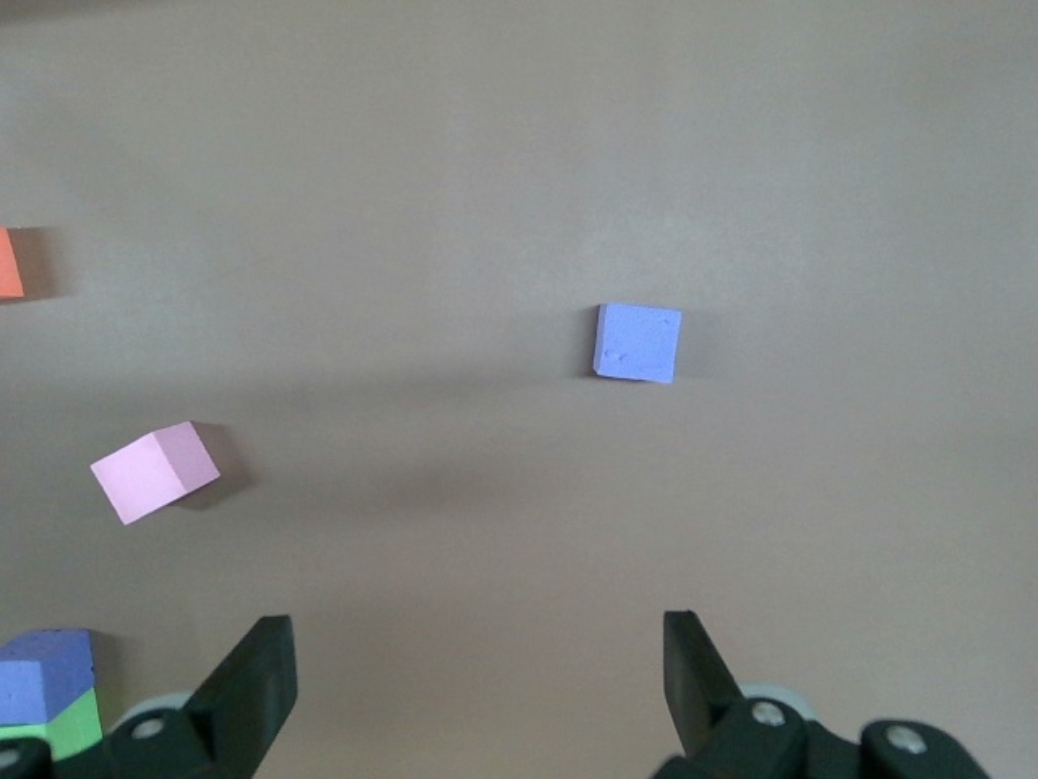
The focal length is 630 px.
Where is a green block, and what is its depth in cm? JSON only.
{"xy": [73, 731], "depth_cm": 58.2}
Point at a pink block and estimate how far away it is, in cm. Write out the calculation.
Location: (167, 463)
Edges: (139, 440), (171, 500)
Size in pixels = sqrt((171 - 139)^2 + (500 - 440)^2) = 68 px
Real size: about 5.7 cm
Distance from the camera = focal length * real size / size in pixels = 630 * 5.7 / 68 = 52.8 cm
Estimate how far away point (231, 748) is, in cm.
11.7
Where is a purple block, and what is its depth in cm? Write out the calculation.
Location: (49, 664)
Edges: (47, 632), (47, 723)
Size in pixels = 723 - 632 = 91 px
Real size: about 8.2 cm
Distance from the camera = focal length * real size / size in pixels = 630 * 8.2 / 91 = 56.8 cm
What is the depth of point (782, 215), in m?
0.55
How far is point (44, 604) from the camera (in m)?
0.61
